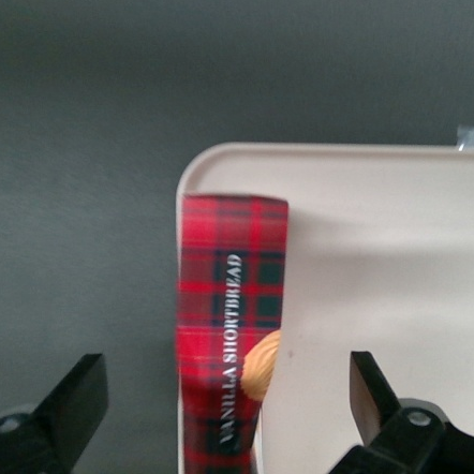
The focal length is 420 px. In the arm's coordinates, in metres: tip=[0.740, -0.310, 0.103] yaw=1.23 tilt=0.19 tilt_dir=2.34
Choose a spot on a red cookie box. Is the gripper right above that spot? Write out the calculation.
Red cookie box: at (232, 313)
Spot straight below the gripper: (225, 355)
Error right in the image: about 0.003 m
Error up in the image: about 0.018 m
Image right, in the arm's axes = (cos(yaw), sin(yaw)) = (cos(1.23), sin(1.23)) = (0.334, 0.942)
Image up, in the arm's axes = (-sin(yaw), cos(yaw)) = (-0.942, 0.334)
Move = error right * image right + error up * image up = 0.003 * (0.334, 0.942) + 0.018 * (-0.942, 0.334) = (-0.016, 0.009) m
Target = tip + move = (0.740, -0.310) + (-0.016, 0.009) = (0.724, -0.301) m
Distance to move = sqrt((-0.016)^2 + 0.009^2) = 0.018 m
Lined up (within 0.02 m)? 0.018 < 0.02, so yes
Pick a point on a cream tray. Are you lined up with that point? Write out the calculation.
Cream tray: at (425, 280)
Spot straight below the gripper: (225, 355)
Error right in the image: about 0.132 m
Error up in the image: about 0.013 m
Image right, in the arm's axes = (cos(yaw), sin(yaw)) = (cos(1.23), sin(1.23)) = (0.334, 0.942)
Image up, in the arm's axes = (-sin(yaw), cos(yaw)) = (-0.942, 0.334)
Move = error right * image right + error up * image up = 0.132 * (0.334, 0.942) + 0.013 * (-0.942, 0.334) = (0.032, 0.129) m
Target = tip + move = (0.740, -0.310) + (0.032, 0.129) = (0.772, -0.181) m
Distance to move = sqrt(0.032^2 + 0.129^2) = 0.133 m
Lined up (within 0.02 m)? 0.133 >= 0.02, so no
